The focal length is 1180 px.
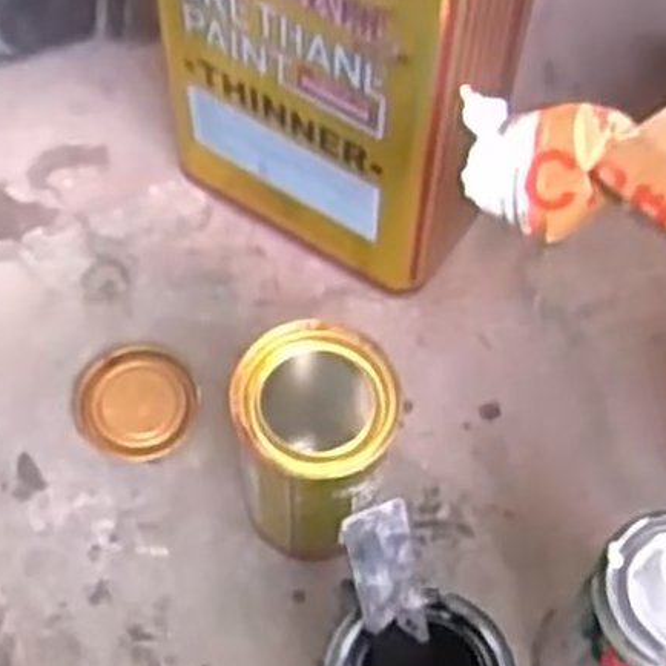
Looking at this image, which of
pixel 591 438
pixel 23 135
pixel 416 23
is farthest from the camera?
pixel 23 135

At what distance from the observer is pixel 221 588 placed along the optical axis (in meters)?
0.591

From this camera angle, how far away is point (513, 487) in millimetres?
622

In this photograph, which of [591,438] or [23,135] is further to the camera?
[23,135]

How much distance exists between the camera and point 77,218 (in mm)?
696

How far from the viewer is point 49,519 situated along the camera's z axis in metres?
0.608

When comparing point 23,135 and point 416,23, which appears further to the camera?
point 23,135

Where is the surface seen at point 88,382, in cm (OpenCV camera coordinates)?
(-13.2, 2.7, 64.0)

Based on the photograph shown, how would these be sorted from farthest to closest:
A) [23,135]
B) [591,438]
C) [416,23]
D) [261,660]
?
1. [23,135]
2. [591,438]
3. [261,660]
4. [416,23]

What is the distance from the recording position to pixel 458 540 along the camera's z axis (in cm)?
60.7

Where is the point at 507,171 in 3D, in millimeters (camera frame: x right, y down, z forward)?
(70, -65, 487)

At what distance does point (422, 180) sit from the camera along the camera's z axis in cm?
58.4

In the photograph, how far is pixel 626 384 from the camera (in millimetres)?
650

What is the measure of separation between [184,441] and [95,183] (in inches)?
7.15

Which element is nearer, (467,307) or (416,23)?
(416,23)

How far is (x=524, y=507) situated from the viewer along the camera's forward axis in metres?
0.615

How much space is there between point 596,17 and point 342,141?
0.282 meters

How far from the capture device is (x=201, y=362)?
25.36 inches

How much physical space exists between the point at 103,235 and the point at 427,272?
18.7cm

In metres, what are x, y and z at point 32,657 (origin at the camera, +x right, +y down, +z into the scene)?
(-0.150, 0.162, 0.578)

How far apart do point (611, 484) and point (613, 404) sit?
4.9 centimetres

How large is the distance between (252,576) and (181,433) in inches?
3.40

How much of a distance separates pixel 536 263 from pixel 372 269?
9.8cm
